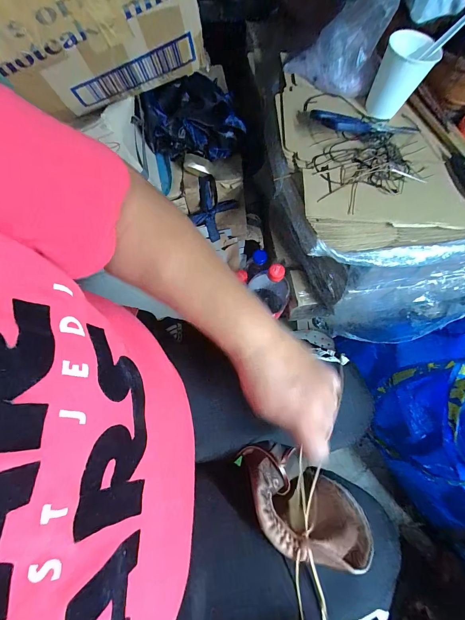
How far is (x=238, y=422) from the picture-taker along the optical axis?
0.339 metres

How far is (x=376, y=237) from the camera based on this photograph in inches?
16.60

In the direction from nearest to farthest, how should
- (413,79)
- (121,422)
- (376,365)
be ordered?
(121,422), (413,79), (376,365)

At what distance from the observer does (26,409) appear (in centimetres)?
13.2

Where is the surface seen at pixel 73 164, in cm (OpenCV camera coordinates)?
(-12.0, -11.0, 22.4)

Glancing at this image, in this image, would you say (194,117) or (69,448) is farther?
(194,117)

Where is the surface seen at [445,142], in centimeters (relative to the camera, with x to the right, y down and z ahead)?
(32.4, -25.5, 45.2)

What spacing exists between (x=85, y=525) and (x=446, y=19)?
73.5cm

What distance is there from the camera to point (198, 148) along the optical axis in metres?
0.531

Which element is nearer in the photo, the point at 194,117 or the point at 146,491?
the point at 146,491

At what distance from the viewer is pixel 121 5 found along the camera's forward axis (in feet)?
0.969

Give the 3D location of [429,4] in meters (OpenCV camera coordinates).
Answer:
(0.290, -0.448, 0.436)

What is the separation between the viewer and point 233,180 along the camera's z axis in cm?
52.0

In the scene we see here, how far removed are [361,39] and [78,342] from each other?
547mm

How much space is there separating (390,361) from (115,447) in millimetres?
584

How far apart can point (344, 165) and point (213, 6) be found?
0.480 metres

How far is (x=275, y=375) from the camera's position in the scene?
0.852 feet

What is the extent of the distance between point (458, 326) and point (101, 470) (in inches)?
25.40

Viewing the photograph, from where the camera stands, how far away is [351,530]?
277 mm

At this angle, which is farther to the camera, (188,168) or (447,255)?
(188,168)

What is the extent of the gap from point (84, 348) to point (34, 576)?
99mm

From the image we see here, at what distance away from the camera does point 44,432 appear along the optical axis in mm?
135

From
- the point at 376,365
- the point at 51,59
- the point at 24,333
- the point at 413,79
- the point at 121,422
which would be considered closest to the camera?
the point at 24,333
